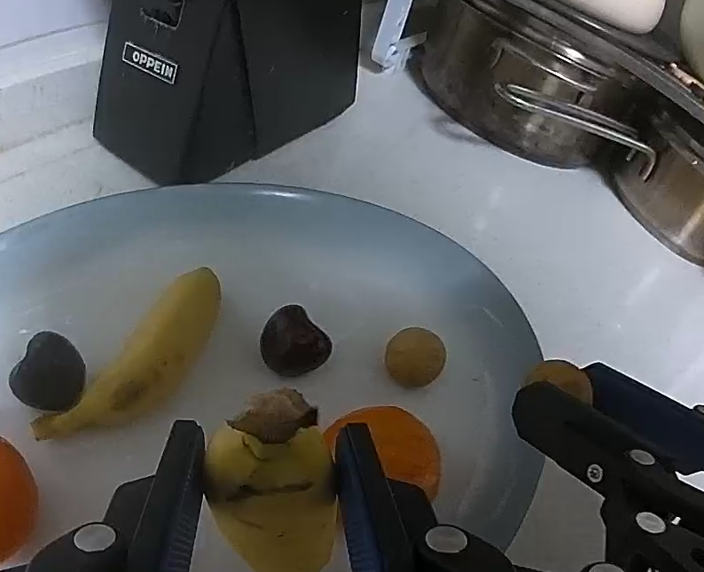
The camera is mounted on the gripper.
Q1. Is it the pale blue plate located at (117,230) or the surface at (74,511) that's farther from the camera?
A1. The pale blue plate located at (117,230).

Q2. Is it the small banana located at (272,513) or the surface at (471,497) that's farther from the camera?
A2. The surface at (471,497).

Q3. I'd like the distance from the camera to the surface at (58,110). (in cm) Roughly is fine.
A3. Approx. 29 cm.

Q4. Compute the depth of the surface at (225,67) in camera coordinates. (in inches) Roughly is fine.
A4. Approx. 10 in.

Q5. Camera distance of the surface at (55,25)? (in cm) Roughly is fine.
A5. Approx. 26 cm.

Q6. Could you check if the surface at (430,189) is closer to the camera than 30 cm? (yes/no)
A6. No.

